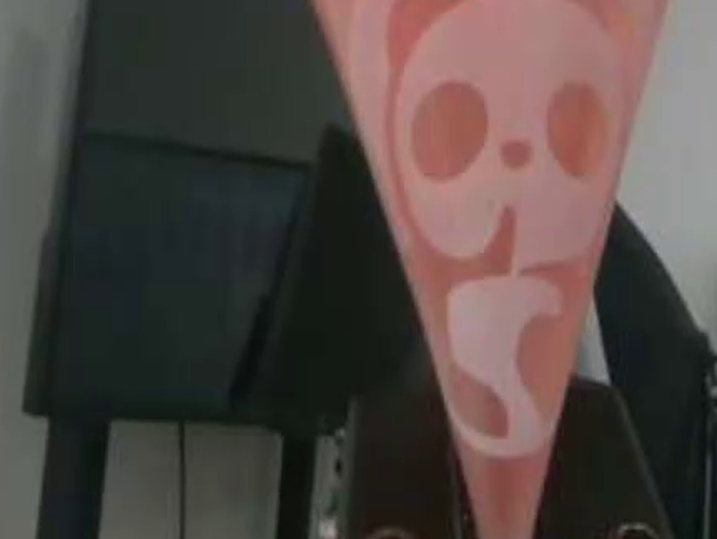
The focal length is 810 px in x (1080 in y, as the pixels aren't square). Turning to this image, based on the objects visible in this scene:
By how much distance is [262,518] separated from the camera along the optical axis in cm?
119.0

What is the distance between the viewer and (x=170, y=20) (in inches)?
25.52

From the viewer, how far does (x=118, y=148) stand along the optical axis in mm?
600

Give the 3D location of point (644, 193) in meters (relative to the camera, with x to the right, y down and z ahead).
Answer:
(0.929, -0.180, 2.560)

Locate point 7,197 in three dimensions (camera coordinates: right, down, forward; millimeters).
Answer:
(-333, -51, 799)

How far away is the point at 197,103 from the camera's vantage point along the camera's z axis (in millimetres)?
690

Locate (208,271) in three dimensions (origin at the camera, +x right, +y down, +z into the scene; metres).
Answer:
(-0.129, 0.003, 0.721)

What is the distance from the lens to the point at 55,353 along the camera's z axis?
55.5 centimetres

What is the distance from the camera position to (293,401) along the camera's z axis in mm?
902

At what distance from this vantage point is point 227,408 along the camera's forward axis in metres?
0.769

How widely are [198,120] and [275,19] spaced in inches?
6.08

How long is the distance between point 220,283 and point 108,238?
0.158m

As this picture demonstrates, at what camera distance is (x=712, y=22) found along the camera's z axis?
2484 mm

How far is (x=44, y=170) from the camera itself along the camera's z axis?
0.843m
